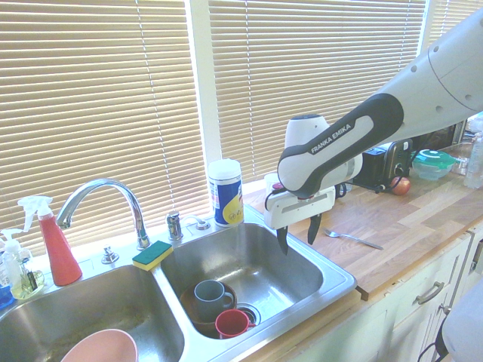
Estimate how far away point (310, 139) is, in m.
0.624
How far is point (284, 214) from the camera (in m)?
0.695
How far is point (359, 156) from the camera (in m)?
0.581
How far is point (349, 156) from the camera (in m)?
0.457
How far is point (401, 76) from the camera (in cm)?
40.9
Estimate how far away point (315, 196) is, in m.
0.731
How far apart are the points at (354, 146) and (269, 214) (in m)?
0.292
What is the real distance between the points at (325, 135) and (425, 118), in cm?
13.7
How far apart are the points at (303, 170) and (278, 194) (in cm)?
17.3
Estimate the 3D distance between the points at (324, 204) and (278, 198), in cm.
14.9
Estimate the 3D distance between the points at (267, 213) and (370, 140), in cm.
32.1
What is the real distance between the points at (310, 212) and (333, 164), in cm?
27.9
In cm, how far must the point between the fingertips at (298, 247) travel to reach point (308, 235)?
4.5
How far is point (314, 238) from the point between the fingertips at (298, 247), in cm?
4.9
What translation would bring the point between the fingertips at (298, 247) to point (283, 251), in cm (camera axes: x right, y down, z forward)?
-4.3, 0.5, -2.2
